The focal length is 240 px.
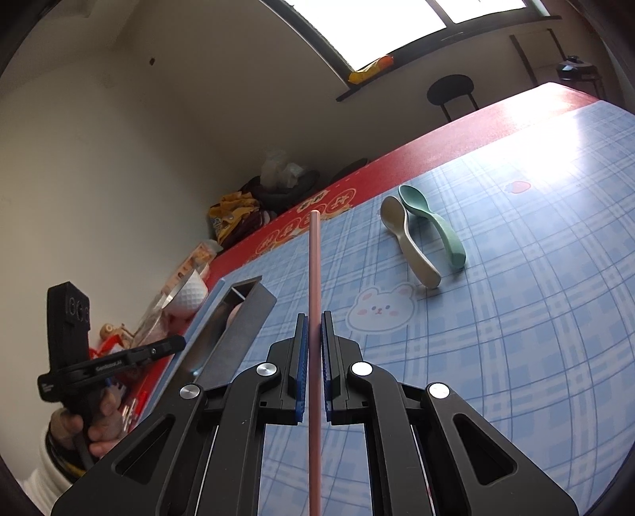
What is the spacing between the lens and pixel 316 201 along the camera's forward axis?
1.887 feet

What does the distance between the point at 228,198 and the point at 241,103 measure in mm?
584

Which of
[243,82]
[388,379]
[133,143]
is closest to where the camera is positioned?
[388,379]

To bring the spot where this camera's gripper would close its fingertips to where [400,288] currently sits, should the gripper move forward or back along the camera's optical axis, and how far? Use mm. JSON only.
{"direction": "forward", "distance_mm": 72}

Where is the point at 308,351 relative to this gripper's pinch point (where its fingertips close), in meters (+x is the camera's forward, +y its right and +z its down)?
(-0.020, -0.003, 0.005)

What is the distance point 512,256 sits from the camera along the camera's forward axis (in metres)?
0.14

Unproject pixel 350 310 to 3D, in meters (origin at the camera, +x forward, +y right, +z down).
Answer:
(0.225, 0.034, 0.044)

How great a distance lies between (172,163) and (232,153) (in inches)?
15.89

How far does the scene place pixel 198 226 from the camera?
43.74 inches

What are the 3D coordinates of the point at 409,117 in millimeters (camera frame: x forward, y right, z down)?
(971, 465, -710)

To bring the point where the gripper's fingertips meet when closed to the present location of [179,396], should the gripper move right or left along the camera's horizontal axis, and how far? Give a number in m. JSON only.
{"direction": "left", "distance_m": 0.044}

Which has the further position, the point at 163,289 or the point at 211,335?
the point at 163,289

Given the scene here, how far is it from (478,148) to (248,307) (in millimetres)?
392

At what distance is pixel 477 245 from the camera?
0.17 metres

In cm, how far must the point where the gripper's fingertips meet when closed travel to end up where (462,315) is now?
10.0

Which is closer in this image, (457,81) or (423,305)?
(423,305)

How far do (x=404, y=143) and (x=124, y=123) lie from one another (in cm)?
148.6

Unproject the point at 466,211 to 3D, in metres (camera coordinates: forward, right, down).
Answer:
(0.207, 0.153, -0.052)

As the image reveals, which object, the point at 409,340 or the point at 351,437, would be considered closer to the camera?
the point at 351,437

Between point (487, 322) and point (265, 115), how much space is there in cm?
139.1

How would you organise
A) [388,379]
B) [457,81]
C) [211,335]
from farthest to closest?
[457,81], [211,335], [388,379]

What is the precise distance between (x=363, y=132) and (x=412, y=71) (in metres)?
0.42

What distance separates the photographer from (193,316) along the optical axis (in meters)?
0.57

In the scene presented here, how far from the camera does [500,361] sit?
10.1 cm

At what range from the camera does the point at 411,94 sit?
89.2 centimetres

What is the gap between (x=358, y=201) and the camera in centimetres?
41.1

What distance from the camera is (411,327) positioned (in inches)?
6.50
